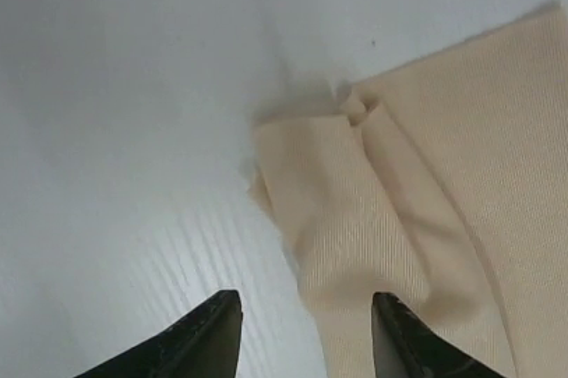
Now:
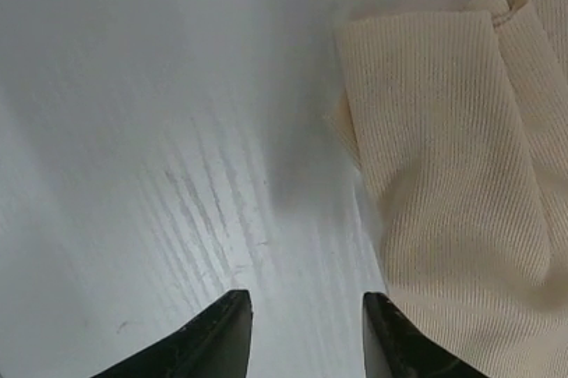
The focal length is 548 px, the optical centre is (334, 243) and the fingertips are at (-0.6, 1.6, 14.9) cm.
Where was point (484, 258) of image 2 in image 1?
[378, 285]
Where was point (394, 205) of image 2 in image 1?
[304, 251]
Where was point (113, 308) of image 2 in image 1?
[103, 352]
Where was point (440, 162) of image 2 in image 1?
[334, 218]
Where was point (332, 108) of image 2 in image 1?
[253, 187]
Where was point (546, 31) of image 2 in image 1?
[396, 122]
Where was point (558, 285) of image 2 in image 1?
[439, 302]
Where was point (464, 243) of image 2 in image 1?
[361, 275]
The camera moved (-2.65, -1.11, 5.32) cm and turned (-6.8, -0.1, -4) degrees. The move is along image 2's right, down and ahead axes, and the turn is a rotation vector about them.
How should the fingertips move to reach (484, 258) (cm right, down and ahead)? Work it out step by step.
Match in image 1: (378, 285)
Lens distortion: small
Corrected for the turn = (378, 285) rotated by (6.8, 0.1, 4) degrees = (378, 223)
Parallax in x = 378 - 484 = -106 px
Pixels from centre = 378 - 334 = 44 px
Depth = (focal length * move right - pixels from centre * move ahead) / parallax = (548 * (-2.65) - 44 * 5.32) / (-106) = (-1452.2 - 234.08) / (-106) = -1686.28 / (-106) = 15.9 cm
Right of the camera = (x - centre x) * depth / focal length = (484 - 334) * 15.9 / 548 = 4.4 cm
Down from the camera = (y - centre y) * depth / focal length = (258 - 243) * 15.9 / 548 = 0.4 cm
From the fingertips = (right, down, depth) - fingertips = (4.4, 0.4, 15.9) - (-0.6, 1.6, 14.9) = (5.0, -1.2, 1.0) cm
Between the fingers? maybe
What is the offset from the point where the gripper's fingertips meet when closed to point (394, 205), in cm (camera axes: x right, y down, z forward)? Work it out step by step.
Match in image 1: (304, 251)
Lens distortion: small
Corrected for the turn = (304, 251) rotated by (6.8, 0.1, 4) degrees = (307, 184)
Parallax in x = 307 - 394 = -87 px
Pixels from centre = 307 - 334 = -27 px
Depth = (focal length * move right - pixels from centre * move ahead) / parallax = (548 * (-2.65) - (-27) * 5.32) / (-87) = (-1452.2 - (-143.64)) / (-87) = -1308.56 / (-87) = 15.0 cm
Right of the camera = (x - centre x) * depth / focal length = (394 - 334) * 15.0 / 548 = 1.6 cm
Down from the camera = (y - centre y) * depth / focal length = (205 - 243) * 15.0 / 548 = -1.0 cm
From the fingertips = (right, down, depth) - fingertips = (1.6, -1.0, 15.0) - (-0.6, 1.6, 14.9) = (2.2, -2.6, 0.1) cm
Between the fingers? no
